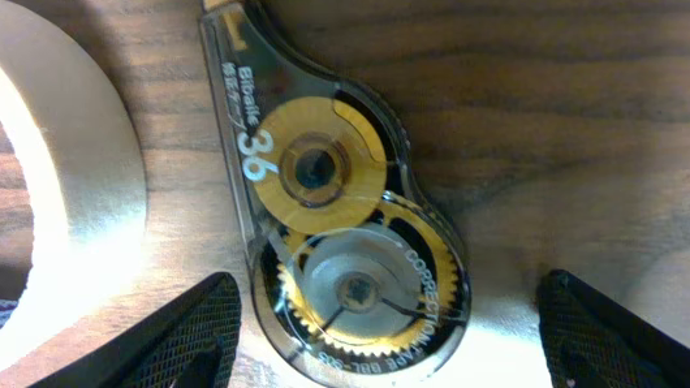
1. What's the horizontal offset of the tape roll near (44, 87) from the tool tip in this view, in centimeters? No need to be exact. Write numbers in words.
left: seven centimetres
